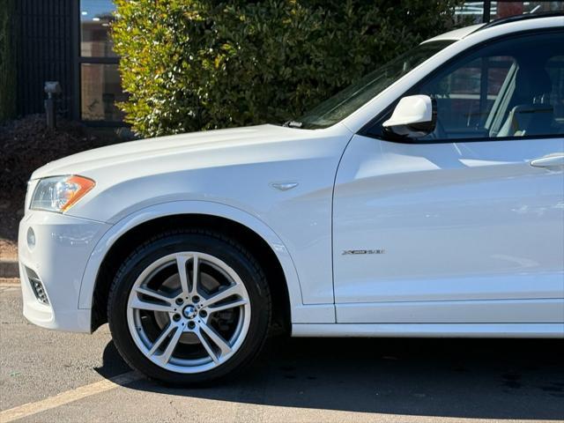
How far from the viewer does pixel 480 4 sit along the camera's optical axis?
10.2 metres

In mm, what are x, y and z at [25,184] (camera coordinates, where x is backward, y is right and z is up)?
(-8734, -2787, 293)

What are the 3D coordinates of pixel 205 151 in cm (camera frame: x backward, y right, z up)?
(-418, -40, 31)

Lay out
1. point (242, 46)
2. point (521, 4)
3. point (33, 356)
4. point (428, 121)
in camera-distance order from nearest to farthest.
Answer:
point (428, 121) < point (33, 356) < point (242, 46) < point (521, 4)

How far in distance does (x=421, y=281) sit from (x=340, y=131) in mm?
868

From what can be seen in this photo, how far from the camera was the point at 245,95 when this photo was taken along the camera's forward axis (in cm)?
700

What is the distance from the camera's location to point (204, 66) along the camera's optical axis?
699cm

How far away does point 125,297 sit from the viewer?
4.13 m

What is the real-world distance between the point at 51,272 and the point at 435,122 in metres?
2.12

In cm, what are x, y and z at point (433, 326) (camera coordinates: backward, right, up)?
(-409, 77, -59)

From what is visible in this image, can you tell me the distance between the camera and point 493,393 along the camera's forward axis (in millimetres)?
4273

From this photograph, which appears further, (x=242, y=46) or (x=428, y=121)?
(x=242, y=46)

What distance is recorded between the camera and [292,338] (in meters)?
5.25

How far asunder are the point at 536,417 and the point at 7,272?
4790 millimetres

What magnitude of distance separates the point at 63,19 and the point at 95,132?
5.12 feet

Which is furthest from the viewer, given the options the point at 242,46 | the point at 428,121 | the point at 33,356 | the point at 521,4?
the point at 521,4

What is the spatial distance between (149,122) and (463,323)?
13.7 feet

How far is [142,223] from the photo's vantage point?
4.11 metres

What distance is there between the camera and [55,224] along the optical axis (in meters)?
4.12

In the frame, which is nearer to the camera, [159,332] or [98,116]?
[159,332]

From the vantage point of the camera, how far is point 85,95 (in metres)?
10.8

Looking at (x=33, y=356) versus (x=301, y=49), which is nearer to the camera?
(x=33, y=356)

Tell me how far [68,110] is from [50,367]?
6647 mm
